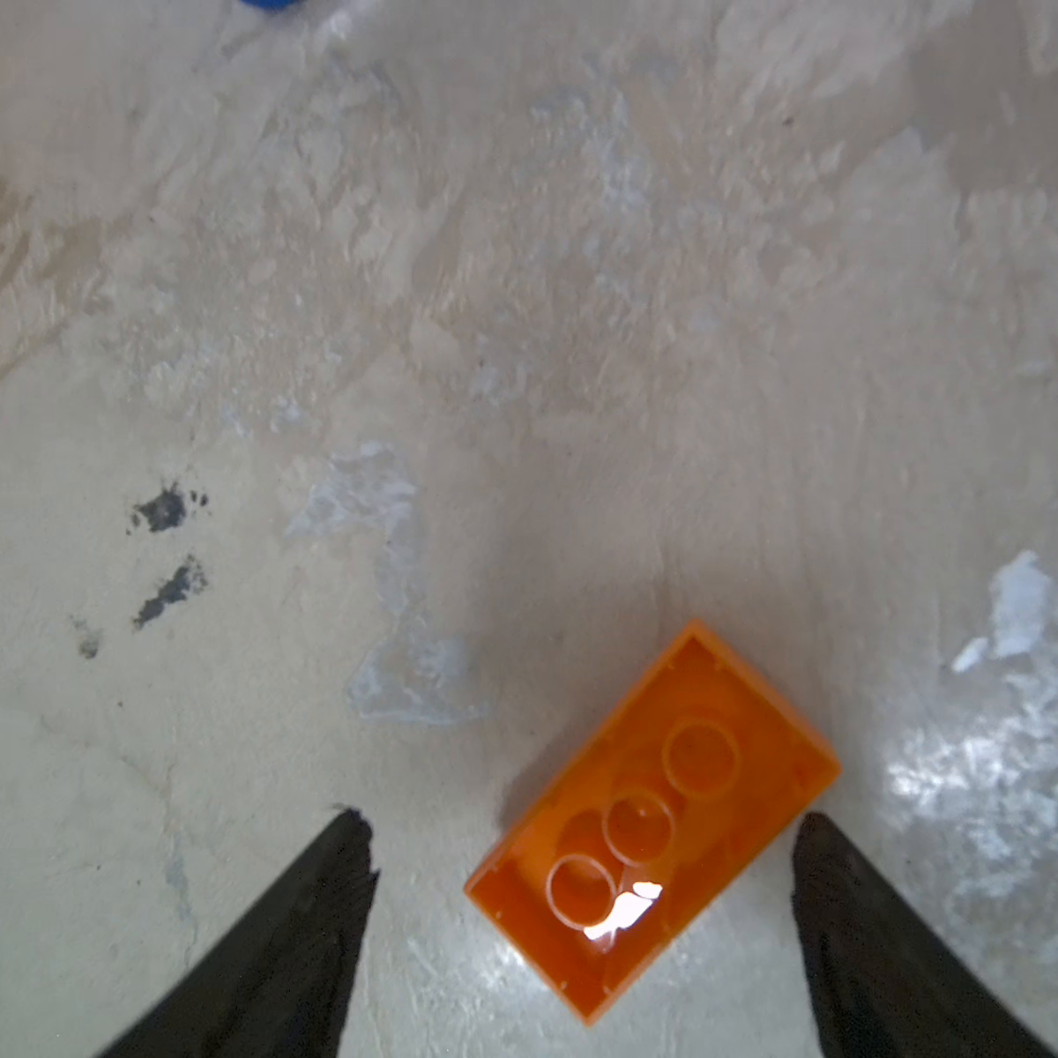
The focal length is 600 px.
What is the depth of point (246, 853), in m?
0.137
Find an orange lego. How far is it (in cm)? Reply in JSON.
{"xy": [706, 762], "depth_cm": 10.0}
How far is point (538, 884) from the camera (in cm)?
11.0
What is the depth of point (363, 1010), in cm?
13.2
